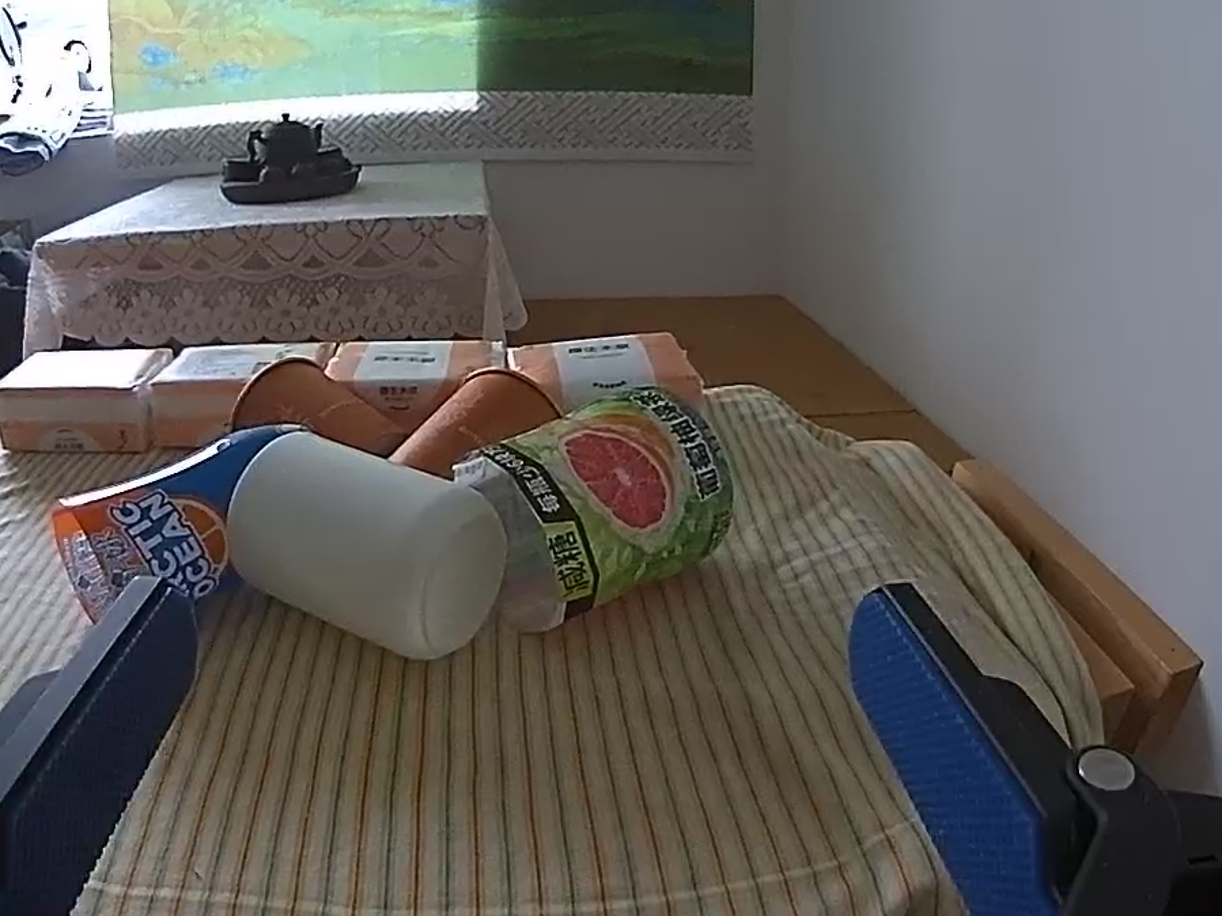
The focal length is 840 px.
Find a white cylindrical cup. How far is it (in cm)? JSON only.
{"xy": [397, 557], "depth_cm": 29.7}
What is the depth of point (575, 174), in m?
1.855
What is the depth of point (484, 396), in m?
0.421
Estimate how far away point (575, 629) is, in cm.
34.5
